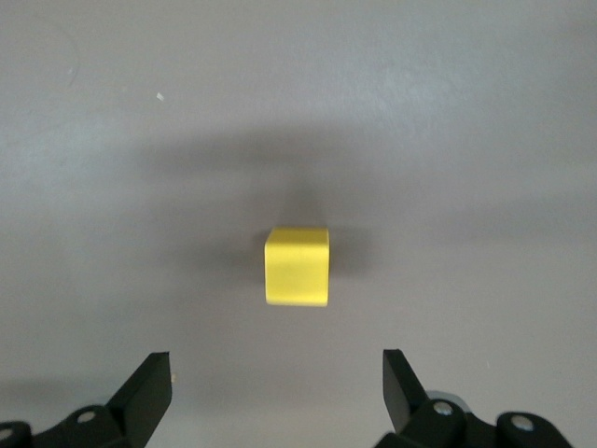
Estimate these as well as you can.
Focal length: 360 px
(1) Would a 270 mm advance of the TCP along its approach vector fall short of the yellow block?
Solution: no
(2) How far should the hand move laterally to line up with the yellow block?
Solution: right 9 mm
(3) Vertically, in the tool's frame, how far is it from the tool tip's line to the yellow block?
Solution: up 26 mm
